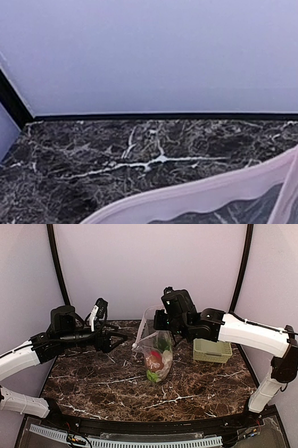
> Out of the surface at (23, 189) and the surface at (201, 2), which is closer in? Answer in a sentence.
The surface at (201, 2) is nearer the lens.
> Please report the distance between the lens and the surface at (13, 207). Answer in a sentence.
That's 634 mm.
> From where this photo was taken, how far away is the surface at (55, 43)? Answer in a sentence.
I'd estimate 678 mm.
